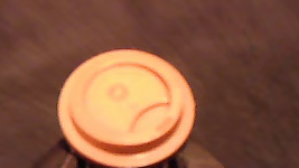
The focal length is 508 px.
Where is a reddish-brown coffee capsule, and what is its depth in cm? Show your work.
Location: (127, 107)
Endpoints: (57, 109), (194, 109)
Size in pixels = 194 - 57 = 137 px
Actual size ≈ 3.0 cm
Distance = focal length · actual size / size in pixels = 508 · 3.0 / 137 = 11.1 cm
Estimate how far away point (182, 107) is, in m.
0.109
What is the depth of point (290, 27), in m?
0.245
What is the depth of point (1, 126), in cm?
21.9
